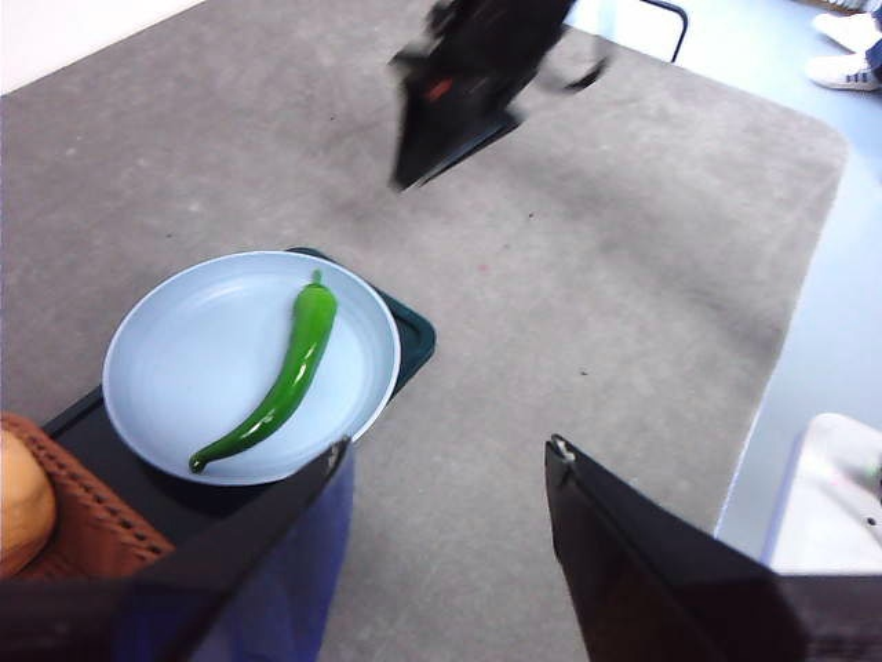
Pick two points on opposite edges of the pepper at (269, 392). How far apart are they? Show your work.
Physical size ≈ 14.3 cm
Opposite edges: (228, 455), (333, 297)
Size in pixels = √((333 - 228)² + (455 - 297)²) = 190 px
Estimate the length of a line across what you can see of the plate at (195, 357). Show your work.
Physical size ≈ 20.3 cm
Opposite edges: (120, 435), (379, 296)
Size in pixels = √((379 - 120)² + (435 - 296)²) = 294 px
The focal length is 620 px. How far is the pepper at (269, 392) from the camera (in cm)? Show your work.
Depth = focal length × physical size / size in pixels = 620 × 14.3 / 190 = 46.7 cm
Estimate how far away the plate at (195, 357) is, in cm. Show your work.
Depth = focal length × physical size / size in pixels = 620 × 20.3 / 294 = 42.8 cm
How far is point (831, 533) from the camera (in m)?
0.429
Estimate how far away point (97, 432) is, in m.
0.430
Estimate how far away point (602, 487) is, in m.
0.105
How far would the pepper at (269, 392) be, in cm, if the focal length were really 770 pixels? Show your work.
Depth = focal length × physical size / size in pixels = 770 × 14.3 / 190 = 58.0 cm
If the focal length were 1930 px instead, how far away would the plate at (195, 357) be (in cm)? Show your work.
Depth = focal length × physical size / size in pixels = 1930 × 20.3 / 294 = 133.3 cm
